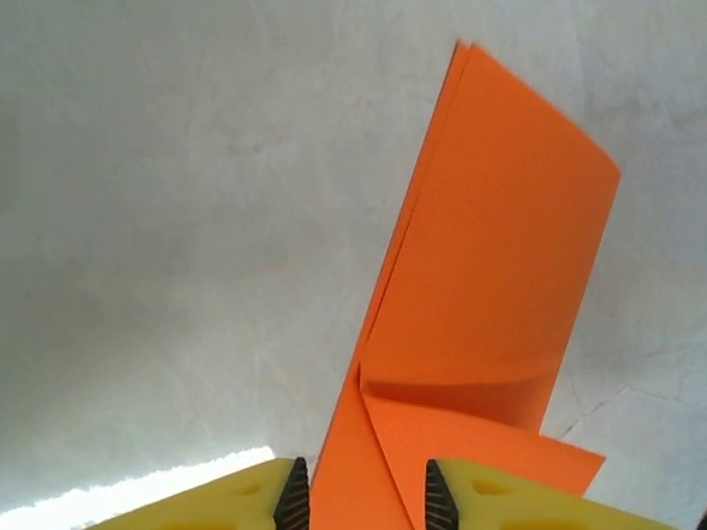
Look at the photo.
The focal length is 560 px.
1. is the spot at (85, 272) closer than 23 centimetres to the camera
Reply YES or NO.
YES.
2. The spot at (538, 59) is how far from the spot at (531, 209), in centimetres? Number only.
4.7
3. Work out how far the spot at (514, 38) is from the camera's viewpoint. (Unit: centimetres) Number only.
16.7
